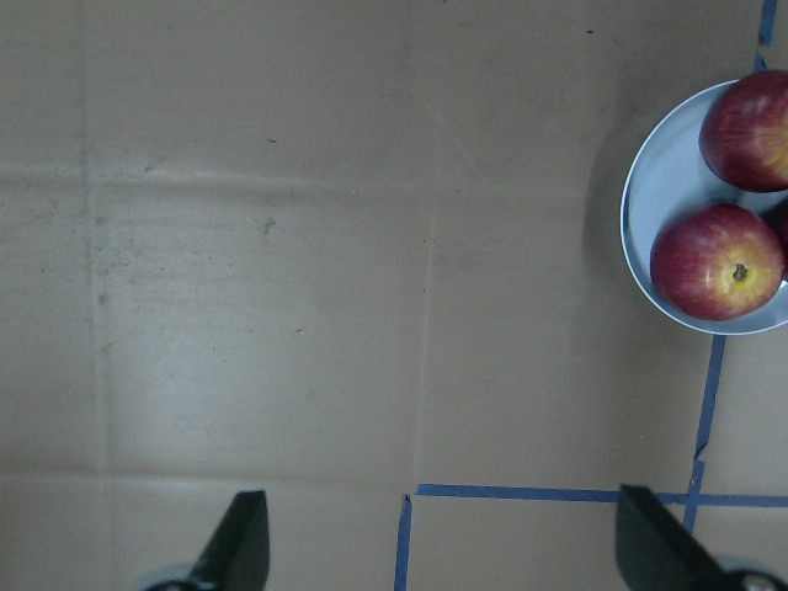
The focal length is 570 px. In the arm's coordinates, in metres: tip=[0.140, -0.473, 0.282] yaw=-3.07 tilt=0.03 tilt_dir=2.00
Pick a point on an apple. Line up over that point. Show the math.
Apple: at (718, 257)
Spot straight below the gripper: (409, 327)
Error right in the image ≈ 0.196 m
Error up in the image ≈ 0.054 m
Image right, in the arm's axes = (cos(yaw), sin(yaw)) = (cos(-3.07), sin(-3.07)) = (-0.997, -0.072)
Image up, in the arm's axes = (-sin(yaw), cos(yaw)) = (0.072, -0.997)
Move = error right × image right + error up × image up = 0.196 × (-0.997, -0.072) + 0.054 × (0.072, -0.997) = (-0.192, -0.068) m
Target = tip + move = (0.140, -0.473) + (-0.192, -0.068) = (-0.052, -0.541) m
Length of the move = √((-0.192)² + (-0.068)²) = 0.204 m
Lined up to begin with (within 0.02 m)? 0.204 ≥ 0.02, so no
